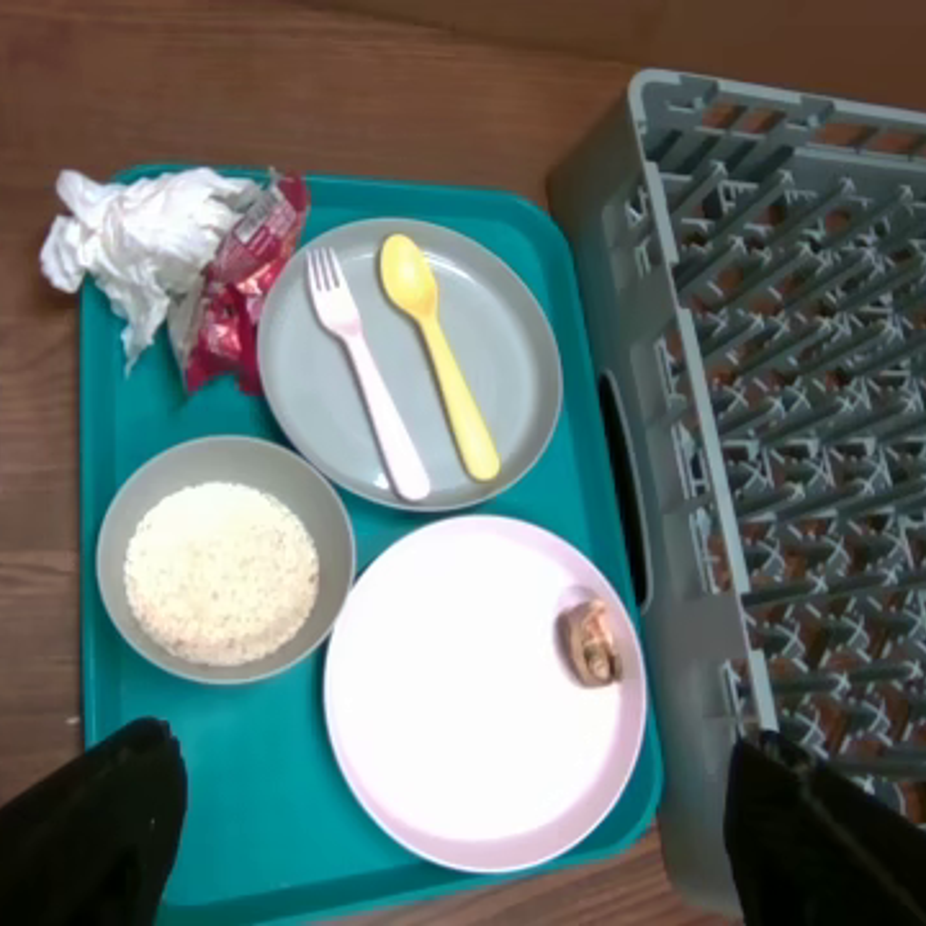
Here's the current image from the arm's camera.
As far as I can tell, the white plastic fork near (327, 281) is 49.7 cm from the camera.
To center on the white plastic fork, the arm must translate left.
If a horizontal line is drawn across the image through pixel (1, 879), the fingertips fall above it.
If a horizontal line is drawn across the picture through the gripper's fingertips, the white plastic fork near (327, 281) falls above it.
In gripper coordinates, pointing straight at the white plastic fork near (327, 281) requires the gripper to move down.
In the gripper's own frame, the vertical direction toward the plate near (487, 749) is down.
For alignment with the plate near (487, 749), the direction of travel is right.
